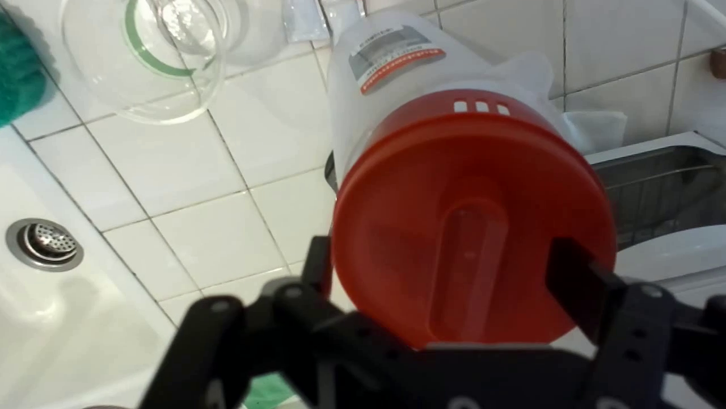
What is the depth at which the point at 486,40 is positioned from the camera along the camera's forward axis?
37.8 centimetres

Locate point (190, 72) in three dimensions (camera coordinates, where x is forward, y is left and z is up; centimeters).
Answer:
(36.3, 15.2, 11.5)

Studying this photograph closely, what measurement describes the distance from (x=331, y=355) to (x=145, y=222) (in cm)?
42.2

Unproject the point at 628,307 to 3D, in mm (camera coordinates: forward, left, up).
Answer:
(105, -66, -26)

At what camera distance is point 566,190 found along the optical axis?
147mm

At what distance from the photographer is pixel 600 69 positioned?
403mm

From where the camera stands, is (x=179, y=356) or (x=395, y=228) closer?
(x=179, y=356)

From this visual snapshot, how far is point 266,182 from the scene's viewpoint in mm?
434

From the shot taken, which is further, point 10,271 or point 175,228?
point 10,271

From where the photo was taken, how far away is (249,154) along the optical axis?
414mm

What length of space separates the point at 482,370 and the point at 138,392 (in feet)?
2.168

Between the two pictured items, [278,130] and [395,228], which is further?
[278,130]

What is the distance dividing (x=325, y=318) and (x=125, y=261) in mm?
455

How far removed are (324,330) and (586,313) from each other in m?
0.091

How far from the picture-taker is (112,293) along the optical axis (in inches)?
29.22

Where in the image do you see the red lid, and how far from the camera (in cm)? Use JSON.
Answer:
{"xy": [471, 221], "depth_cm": 14.5}

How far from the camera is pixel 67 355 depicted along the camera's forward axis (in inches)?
26.89

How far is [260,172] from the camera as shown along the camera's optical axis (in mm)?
427
